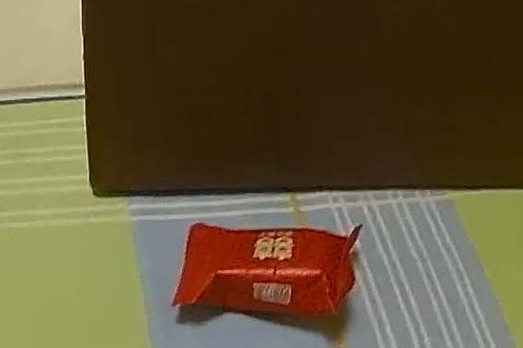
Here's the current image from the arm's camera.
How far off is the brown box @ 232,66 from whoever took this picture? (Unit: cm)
About 23.3 cm.
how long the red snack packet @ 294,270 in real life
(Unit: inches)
close to 2.5 in
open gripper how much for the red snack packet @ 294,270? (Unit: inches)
1.2 in
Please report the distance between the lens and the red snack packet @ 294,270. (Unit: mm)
The depth is 239 mm.
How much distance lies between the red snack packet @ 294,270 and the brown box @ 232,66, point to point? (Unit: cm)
Around 7.4 cm, point to point.
